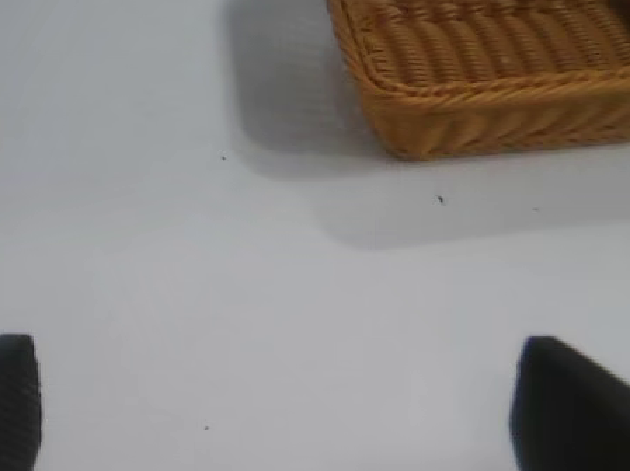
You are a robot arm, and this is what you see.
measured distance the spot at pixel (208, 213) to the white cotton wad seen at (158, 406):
Not visible
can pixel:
No can visible
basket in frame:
Yes
